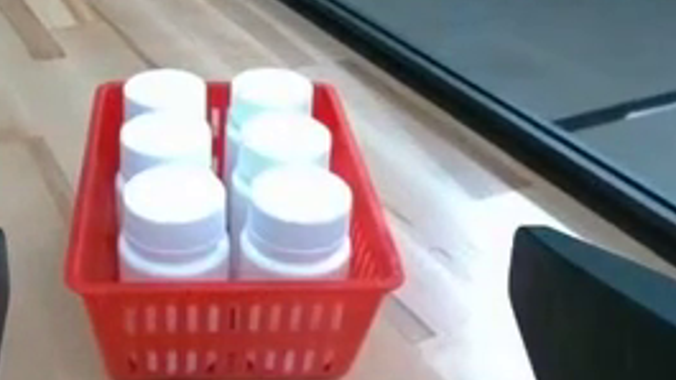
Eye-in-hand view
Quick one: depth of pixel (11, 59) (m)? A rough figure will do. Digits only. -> 0.53
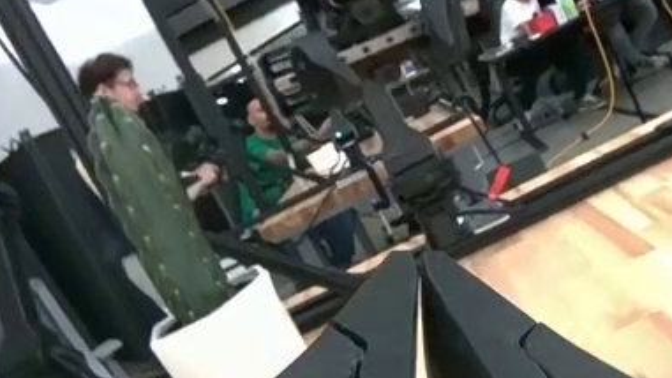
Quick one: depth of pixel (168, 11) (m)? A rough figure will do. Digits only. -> 2.35
